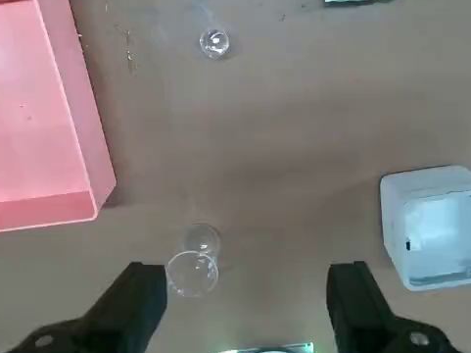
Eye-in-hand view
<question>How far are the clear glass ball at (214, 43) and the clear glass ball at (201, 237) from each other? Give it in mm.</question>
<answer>The clear glass ball at (201, 237) lies at a distance from the clear glass ball at (214, 43) of about 323 millimetres.</answer>
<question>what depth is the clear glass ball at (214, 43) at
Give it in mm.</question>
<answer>The clear glass ball at (214, 43) sits 561 millimetres from the camera.</answer>
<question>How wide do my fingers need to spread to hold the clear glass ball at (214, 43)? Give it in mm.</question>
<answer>The breadth of the clear glass ball at (214, 43) is about 41 millimetres.</answer>
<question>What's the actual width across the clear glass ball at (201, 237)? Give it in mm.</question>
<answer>In reality, the clear glass ball at (201, 237) is 62 millimetres wide.</answer>
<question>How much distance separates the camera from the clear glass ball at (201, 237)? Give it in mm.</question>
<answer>The camera's distance to the clear glass ball at (201, 237) comes out to 650 millimetres.</answer>
